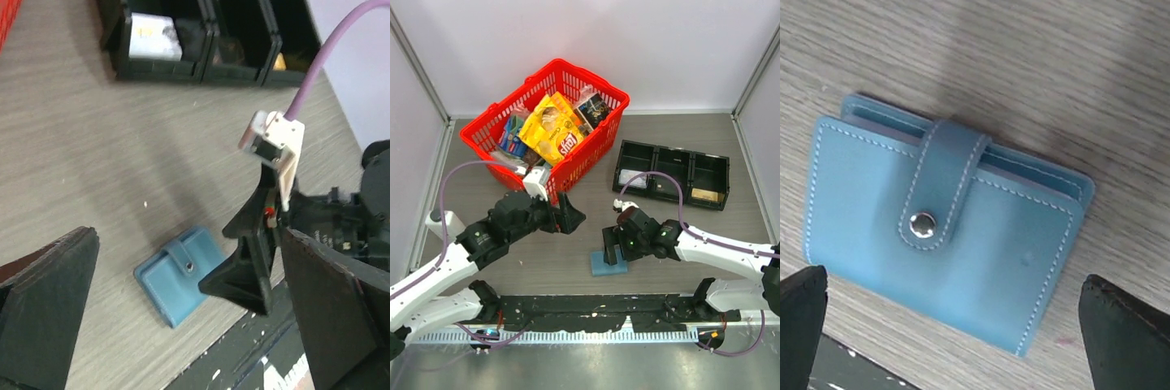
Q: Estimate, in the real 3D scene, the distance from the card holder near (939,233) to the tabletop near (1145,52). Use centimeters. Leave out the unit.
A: 9.2
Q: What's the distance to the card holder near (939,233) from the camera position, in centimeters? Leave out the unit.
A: 16.8
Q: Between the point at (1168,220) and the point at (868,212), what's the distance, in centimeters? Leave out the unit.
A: 11.1
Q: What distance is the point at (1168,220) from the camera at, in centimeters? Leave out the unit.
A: 16.5
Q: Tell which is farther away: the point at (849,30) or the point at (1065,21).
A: point at (849,30)
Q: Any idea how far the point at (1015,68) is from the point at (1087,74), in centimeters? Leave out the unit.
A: 2.5
